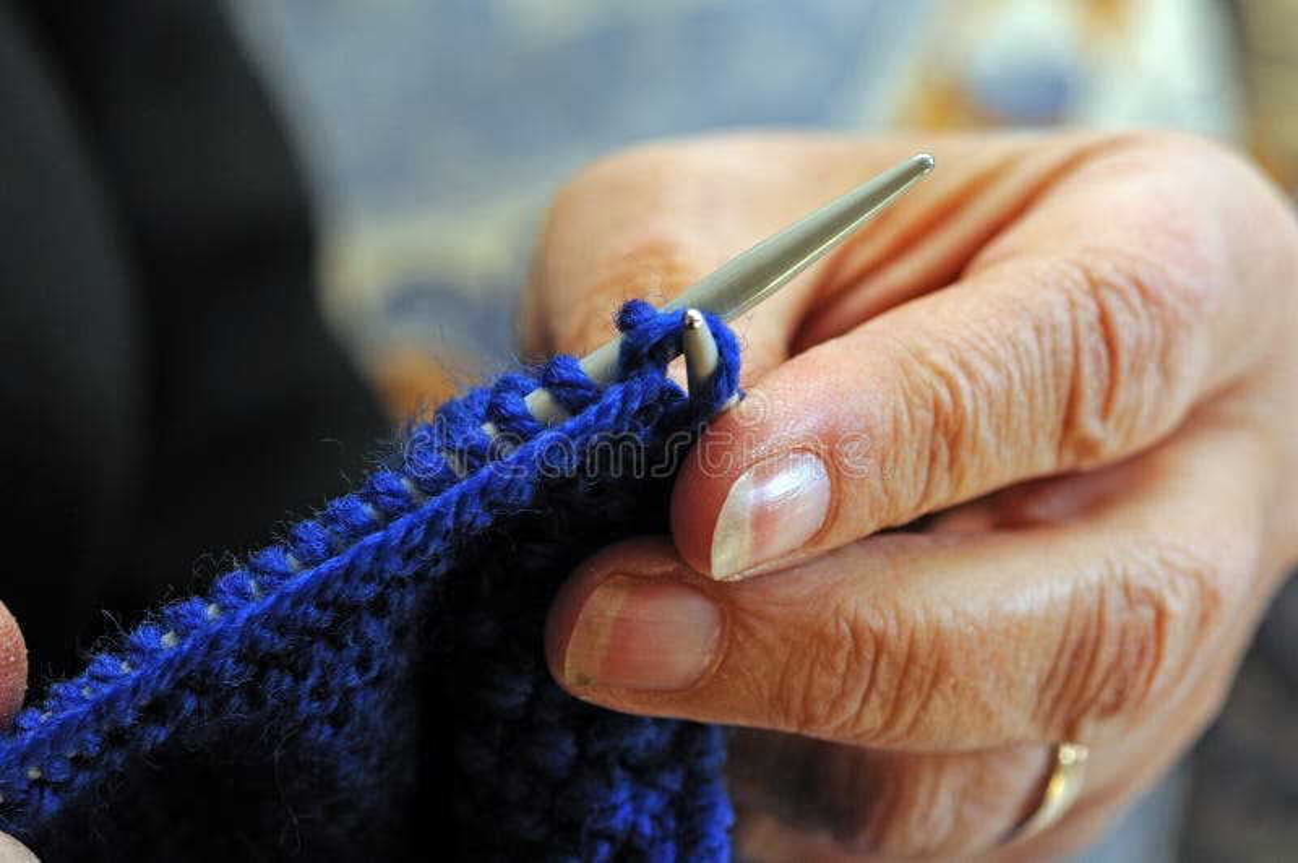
Please estimate how far the metal knitting needle at (x=753, y=276) lies from the gold ring at (x=1057, y=790). (in cm) Tell me briefly.
~7.8 cm
Can you measure the surface at (x=205, y=661) to the surface at (x=253, y=188) (cm)? Tell me briefly.
Approximately 12.0 cm.
Please estimate how far the surface at (x=643, y=601) lies from the surface at (x=776, y=615). (in cm) Tell me briefly.
Straight line: 1.4 cm.
From this vantage point, how far off is the gold ring (cm)? Tell me briefly.
The gold ring sits about 18.4 cm away.
is the surface at (x=776, y=615) closer than 30 cm to the camera
yes
